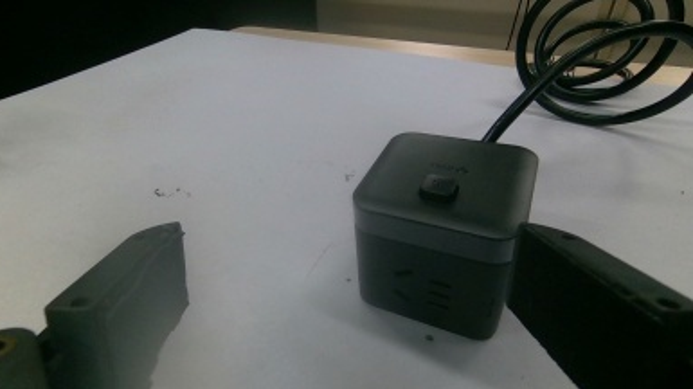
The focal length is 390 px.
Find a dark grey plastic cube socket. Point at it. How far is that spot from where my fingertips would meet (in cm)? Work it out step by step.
Where the fingertips would meet: at (341, 238), depth ≈ 11.2 cm
Dark grey plastic cube socket: at (445, 233), depth ≈ 13.0 cm
Forward = object depth - fingertip depth = 13.0 - 11.2 = 1.8 cm
Right of the fingertips ≈ 3.6 cm
Down from the fingertips ≈ -0.1 cm
Total distance = √(forward² + right² + down²) = √(1.8² + 3.6² + (-0.1)²) = 4.0 cm
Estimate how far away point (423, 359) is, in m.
0.154
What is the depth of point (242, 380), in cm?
15.7
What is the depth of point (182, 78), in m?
0.448
